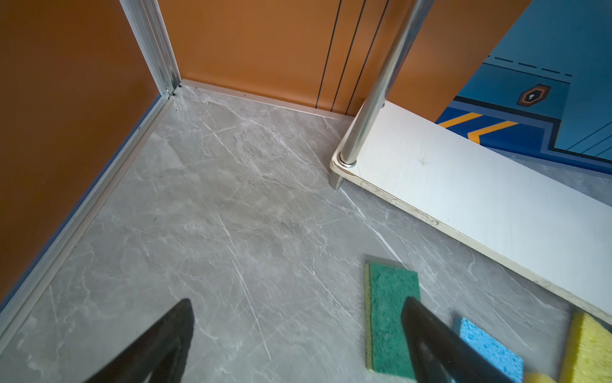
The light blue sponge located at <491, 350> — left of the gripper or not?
No.
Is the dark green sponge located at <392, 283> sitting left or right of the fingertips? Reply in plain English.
That's right.
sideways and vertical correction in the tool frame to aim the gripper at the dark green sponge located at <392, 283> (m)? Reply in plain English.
Move 0.129 meters right and 0.149 meters down.
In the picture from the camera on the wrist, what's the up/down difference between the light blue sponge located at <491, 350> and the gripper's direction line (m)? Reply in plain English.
That's 0.200 meters down, gripper frame.
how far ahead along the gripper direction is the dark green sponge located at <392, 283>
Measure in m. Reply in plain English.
Close to 0.140 meters.
